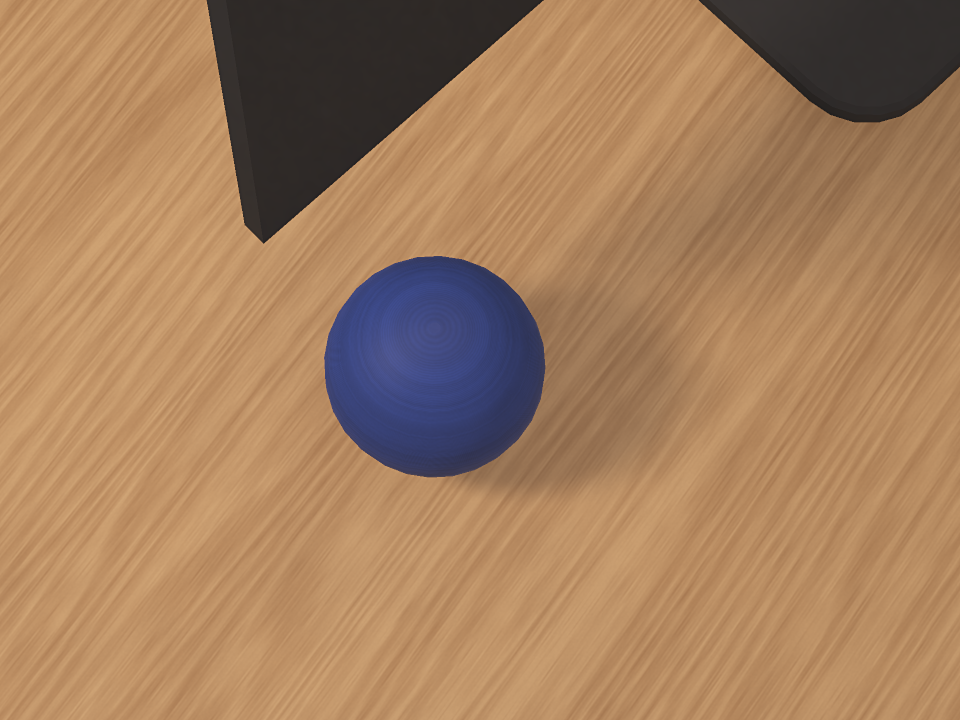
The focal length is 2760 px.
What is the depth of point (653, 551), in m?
0.85
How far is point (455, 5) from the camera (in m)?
0.76
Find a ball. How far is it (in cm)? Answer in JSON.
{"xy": [434, 366], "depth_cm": 80.1}
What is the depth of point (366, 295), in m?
0.82
